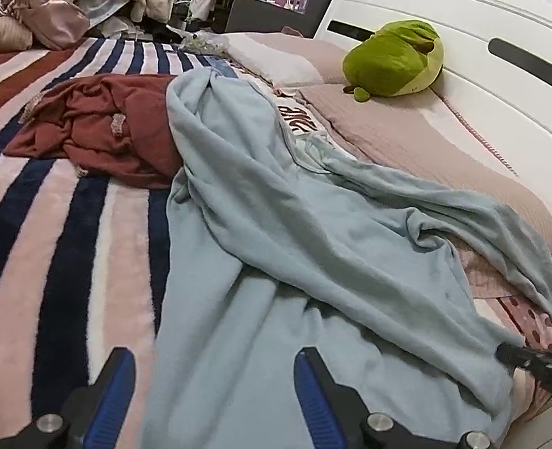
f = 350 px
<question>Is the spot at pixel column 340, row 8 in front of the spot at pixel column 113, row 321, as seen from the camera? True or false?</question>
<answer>False</answer>
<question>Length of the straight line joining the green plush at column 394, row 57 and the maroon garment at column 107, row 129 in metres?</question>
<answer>0.668</answer>
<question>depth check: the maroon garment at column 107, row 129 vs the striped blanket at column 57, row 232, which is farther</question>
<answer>maroon garment</answer>
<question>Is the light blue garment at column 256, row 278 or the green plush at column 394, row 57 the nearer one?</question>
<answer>light blue garment</answer>
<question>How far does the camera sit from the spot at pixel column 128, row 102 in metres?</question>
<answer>0.334</answer>
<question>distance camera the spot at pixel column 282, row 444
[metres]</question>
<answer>0.164</answer>
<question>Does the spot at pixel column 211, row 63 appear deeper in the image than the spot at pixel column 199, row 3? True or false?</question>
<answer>False</answer>
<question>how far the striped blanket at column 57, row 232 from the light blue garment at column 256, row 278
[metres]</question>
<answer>0.161</answer>
